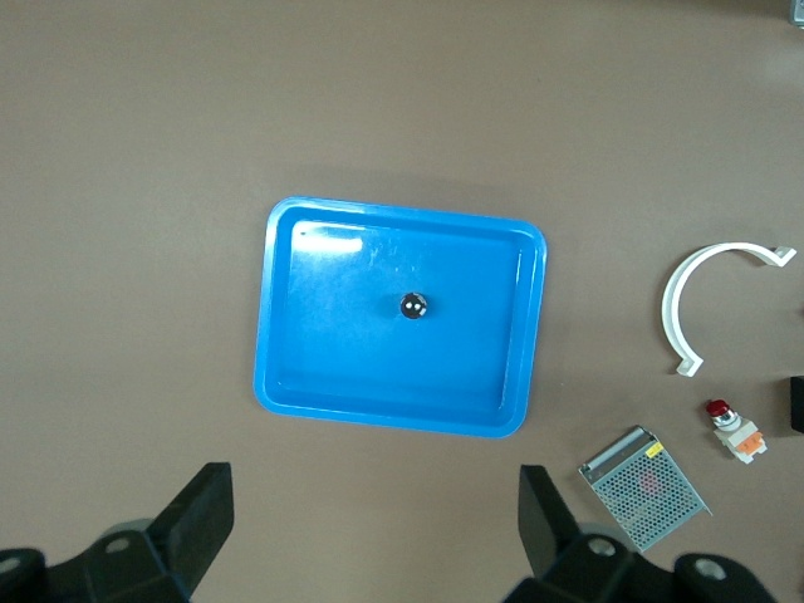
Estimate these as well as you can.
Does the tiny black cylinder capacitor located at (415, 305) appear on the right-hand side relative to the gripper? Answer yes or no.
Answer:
yes
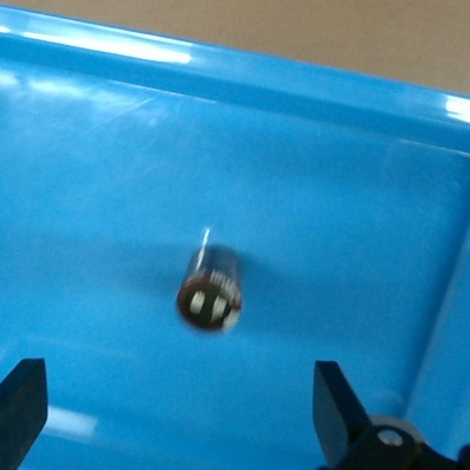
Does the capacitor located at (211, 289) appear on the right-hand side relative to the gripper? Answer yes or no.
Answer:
yes
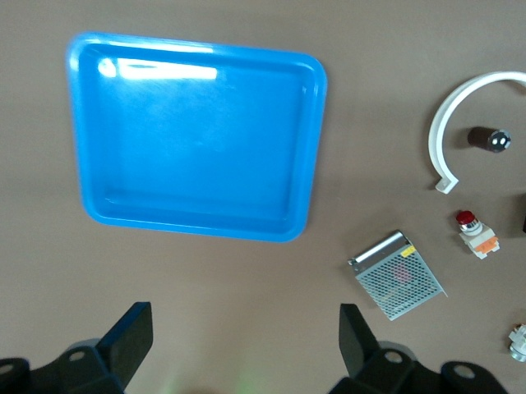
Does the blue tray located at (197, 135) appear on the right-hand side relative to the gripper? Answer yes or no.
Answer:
no
